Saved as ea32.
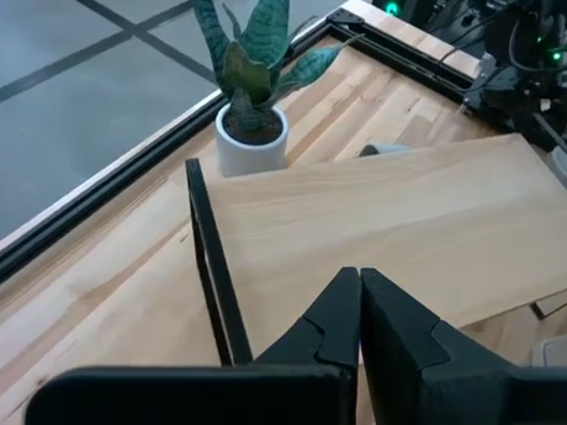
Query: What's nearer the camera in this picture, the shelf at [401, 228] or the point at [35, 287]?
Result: shelf at [401, 228]
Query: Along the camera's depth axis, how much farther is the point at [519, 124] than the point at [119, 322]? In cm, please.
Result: 12.2
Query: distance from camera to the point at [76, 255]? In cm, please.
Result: 47.7
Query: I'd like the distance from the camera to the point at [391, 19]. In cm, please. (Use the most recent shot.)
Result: 86.7
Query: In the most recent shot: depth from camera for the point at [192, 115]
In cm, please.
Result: 60.7
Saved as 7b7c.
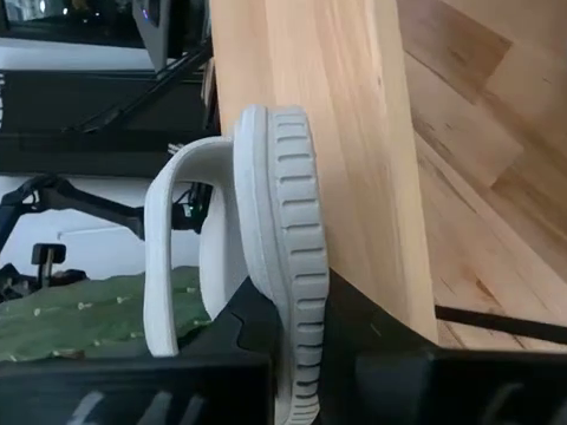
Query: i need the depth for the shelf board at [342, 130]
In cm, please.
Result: 16.7
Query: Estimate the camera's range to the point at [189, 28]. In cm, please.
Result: 99.3
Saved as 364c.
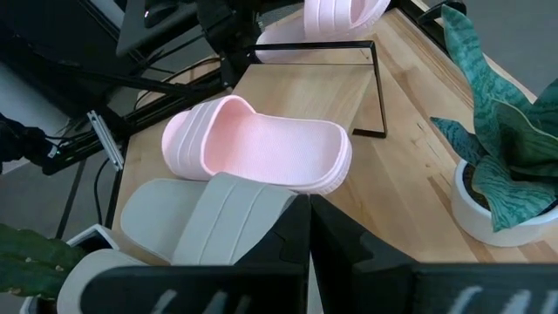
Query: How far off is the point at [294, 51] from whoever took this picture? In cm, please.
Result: 42.7
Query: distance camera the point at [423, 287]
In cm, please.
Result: 3.5
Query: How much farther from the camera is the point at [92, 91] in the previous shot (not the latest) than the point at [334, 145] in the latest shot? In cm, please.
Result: 298.9
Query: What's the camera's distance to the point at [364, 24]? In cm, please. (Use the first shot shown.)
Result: 81.7
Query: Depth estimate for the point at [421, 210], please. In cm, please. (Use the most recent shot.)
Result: 37.7
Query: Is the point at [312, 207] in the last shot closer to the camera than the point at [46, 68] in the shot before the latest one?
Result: Yep
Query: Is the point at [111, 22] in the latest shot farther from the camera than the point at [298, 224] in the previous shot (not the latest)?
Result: Yep
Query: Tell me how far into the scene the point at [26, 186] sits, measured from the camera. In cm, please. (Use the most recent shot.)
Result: 256.2
